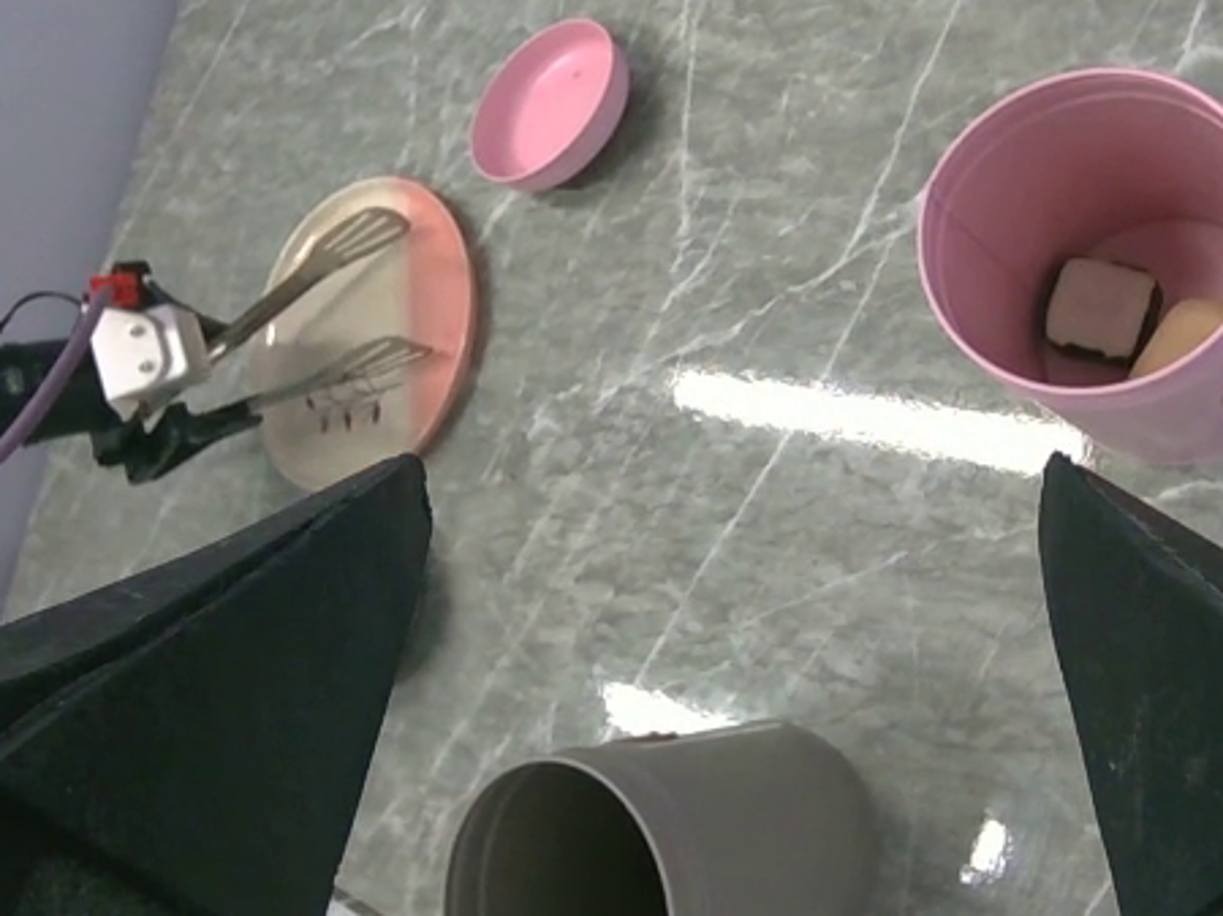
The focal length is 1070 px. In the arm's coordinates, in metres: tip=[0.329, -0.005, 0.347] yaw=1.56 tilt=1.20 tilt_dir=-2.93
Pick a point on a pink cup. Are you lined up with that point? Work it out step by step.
Pink cup: pixel (1129, 167)
Spot straight below the gripper: (1171, 588)
Error right in the image ≈ 0.011 m (measured in the arm's xy plane; from this camera angle, the point appears left of the landing spot)
Error up in the image ≈ 0.151 m
Image right, in the arm's axes = (cos(yaw), sin(yaw)) = (cos(1.56), sin(1.56)) = (0.011, 1.000)
Image up, in the arm's axes = (-sin(yaw), cos(yaw)) = (-1.000, 0.011)
Move = error right × image right + error up × image up = 0.011 × (0.011, 1.000) + 0.151 × (-1.000, 0.011) = (-0.151, 0.013) m
Target = tip + move = (0.329, -0.005) + (-0.151, 0.013) = (0.178, 0.008) m
Length of the move = √((-0.151)² + 0.013²) = 0.152 m
Lined up (within 0.02 m)? 0.152 ≥ 0.02, so no
